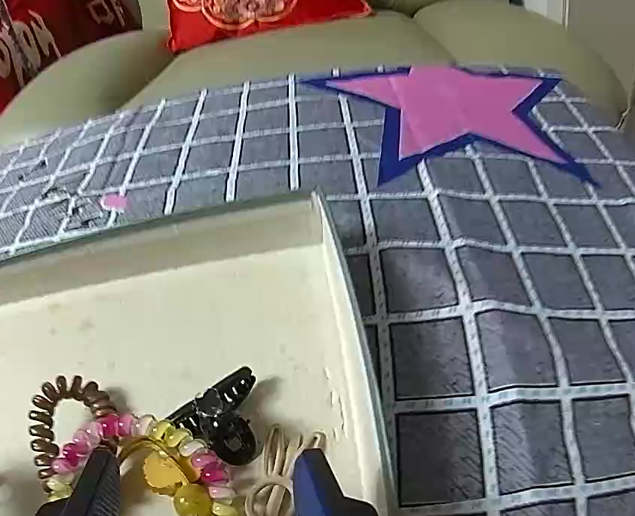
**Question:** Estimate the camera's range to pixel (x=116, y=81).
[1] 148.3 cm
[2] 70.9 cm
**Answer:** [2]

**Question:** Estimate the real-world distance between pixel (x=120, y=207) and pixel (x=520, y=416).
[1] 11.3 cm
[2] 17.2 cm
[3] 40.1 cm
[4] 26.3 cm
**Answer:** [4]

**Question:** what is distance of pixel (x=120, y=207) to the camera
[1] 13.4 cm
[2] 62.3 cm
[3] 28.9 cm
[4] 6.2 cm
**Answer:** [3]

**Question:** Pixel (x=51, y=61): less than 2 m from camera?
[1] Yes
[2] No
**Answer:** [1]

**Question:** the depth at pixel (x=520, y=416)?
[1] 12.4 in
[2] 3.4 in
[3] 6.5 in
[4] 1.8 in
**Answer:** [3]

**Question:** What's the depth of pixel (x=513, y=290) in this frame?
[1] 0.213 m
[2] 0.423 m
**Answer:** [1]

